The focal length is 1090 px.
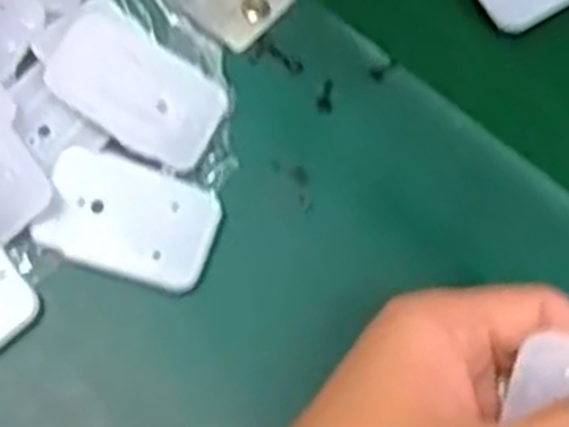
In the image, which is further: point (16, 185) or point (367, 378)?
point (16, 185)

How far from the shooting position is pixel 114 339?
416 millimetres

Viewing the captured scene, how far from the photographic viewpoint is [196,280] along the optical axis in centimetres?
42.3

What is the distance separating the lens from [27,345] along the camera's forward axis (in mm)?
413

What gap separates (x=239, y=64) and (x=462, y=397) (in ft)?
0.61

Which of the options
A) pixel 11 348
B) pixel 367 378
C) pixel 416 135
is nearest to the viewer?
pixel 367 378

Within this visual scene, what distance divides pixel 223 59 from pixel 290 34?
0.100 ft

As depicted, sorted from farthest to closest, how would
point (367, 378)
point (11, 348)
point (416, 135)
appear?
point (416, 135) → point (11, 348) → point (367, 378)

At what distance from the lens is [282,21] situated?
464 millimetres

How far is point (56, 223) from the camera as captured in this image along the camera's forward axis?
0.42 meters

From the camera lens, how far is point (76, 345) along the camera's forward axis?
41.4 cm

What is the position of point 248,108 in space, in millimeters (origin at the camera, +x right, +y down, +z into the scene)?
(-15, -43, 449)

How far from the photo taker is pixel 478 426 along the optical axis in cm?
32.8

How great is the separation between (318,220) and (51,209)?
0.11 metres

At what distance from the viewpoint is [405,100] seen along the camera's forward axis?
1.501 feet

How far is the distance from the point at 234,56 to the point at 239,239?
0.08m

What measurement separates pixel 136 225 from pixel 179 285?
29mm

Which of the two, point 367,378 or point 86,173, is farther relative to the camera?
point 86,173

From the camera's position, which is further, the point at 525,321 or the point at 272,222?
the point at 272,222

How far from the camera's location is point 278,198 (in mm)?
439

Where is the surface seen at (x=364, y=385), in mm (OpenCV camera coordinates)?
(24, 53, 340)

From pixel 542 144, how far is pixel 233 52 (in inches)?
6.34

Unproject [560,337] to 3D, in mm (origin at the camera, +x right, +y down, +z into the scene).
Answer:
(88, 40, 359)
